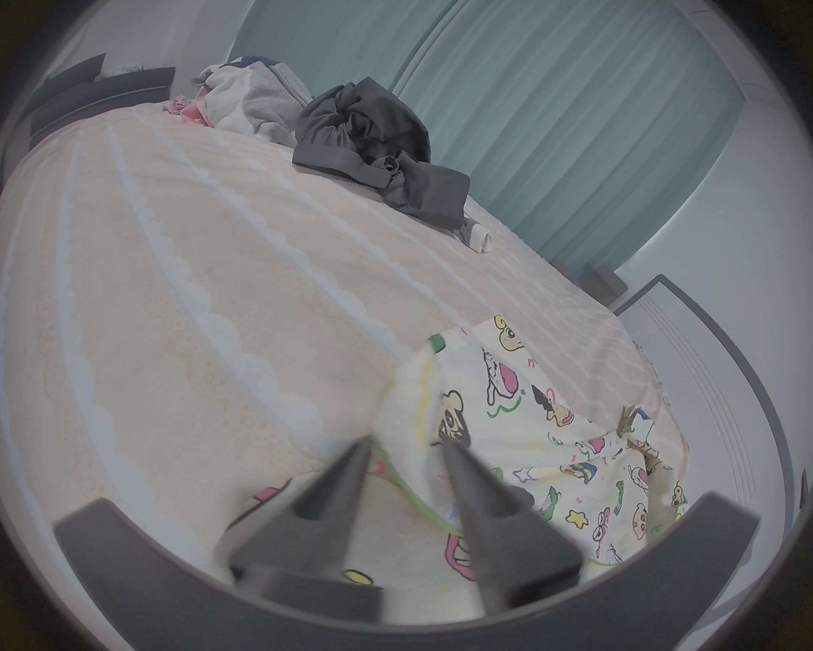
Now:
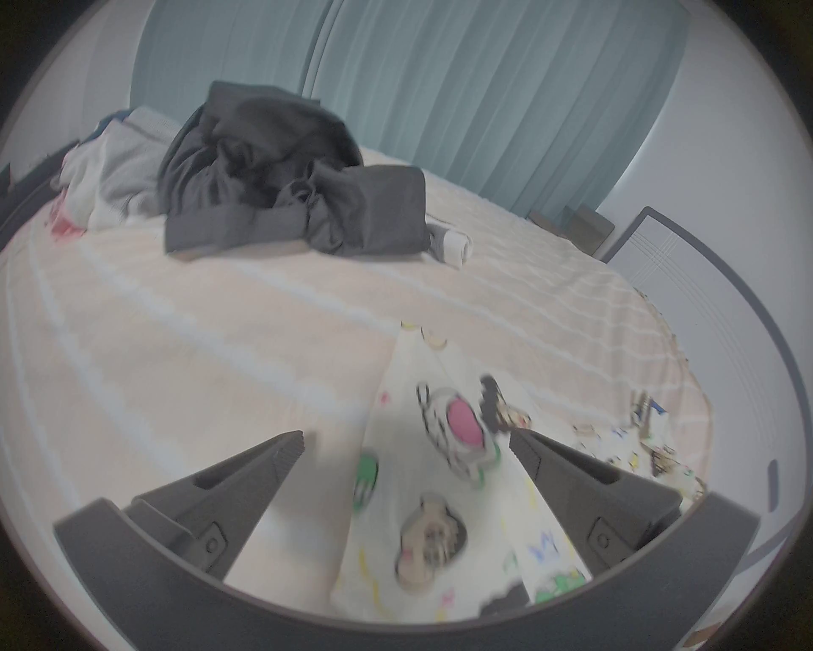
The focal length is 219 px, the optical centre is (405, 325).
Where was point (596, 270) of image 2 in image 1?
[596, 309]
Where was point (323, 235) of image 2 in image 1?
[396, 194]
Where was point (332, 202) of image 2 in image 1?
[406, 178]
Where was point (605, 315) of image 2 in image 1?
[594, 338]
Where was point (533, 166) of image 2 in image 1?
[565, 218]
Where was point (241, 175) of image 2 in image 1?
[354, 140]
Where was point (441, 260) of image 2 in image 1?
[466, 242]
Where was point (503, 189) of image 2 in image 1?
[533, 232]
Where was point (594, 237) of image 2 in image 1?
[607, 293]
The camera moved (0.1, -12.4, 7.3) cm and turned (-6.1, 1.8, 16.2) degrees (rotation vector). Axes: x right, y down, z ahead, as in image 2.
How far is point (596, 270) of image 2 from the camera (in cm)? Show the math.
Match in image 1: (596, 309)
Lens distortion: too large to triangulate
Depth ≈ 51.5 cm
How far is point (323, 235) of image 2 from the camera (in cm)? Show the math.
Match in image 1: (396, 194)
Lens distortion: too large to triangulate
Depth ≈ 20.3 cm
